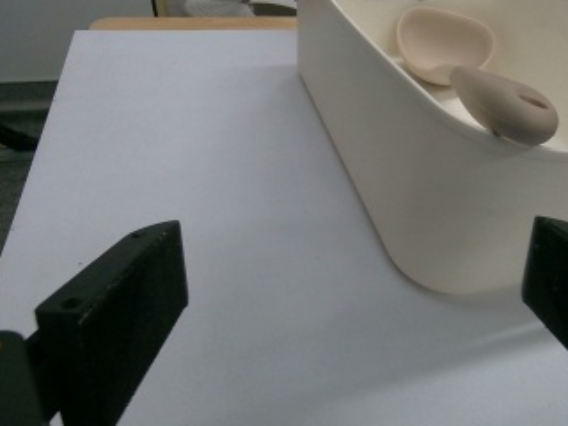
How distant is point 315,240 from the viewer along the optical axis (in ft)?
0.677

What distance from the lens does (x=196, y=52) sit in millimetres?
356

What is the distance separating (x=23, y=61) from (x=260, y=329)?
146.6cm

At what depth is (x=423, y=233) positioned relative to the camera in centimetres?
16.2

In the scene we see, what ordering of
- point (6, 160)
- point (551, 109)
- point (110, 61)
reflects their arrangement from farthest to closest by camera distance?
point (6, 160) → point (110, 61) → point (551, 109)

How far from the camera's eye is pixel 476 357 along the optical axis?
163 millimetres

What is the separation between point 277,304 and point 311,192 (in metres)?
0.079

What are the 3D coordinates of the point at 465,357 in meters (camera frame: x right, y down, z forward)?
(0.080, 0.064, 0.162)

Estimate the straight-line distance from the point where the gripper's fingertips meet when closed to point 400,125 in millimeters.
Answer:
66

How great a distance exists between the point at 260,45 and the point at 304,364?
0.313 meters

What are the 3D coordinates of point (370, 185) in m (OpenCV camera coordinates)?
(0.047, -0.015, 0.205)

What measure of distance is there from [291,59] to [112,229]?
0.235 meters

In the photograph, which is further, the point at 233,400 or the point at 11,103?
the point at 11,103

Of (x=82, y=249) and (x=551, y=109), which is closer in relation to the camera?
(x=551, y=109)

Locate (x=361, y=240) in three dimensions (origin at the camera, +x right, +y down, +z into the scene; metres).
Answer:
(0.042, 0.015, 0.207)

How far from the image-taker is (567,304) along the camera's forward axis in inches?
3.01

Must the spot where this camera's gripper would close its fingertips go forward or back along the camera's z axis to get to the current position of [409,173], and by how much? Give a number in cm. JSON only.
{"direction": "forward", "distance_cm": 4.5}

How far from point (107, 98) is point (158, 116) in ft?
0.151

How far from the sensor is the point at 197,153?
25.5cm

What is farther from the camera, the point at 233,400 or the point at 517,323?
the point at 517,323

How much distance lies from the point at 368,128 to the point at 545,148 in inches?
3.52

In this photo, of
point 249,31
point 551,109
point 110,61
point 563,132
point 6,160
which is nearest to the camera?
point 551,109

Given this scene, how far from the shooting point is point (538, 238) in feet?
0.281

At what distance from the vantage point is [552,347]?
0.166m

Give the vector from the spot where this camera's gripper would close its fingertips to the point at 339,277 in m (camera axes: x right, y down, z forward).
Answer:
(0.009, 0.025, 0.078)

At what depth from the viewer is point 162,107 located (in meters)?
0.291

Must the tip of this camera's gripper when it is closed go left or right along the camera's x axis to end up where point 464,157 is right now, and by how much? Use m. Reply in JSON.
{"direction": "right", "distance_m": 0.042}
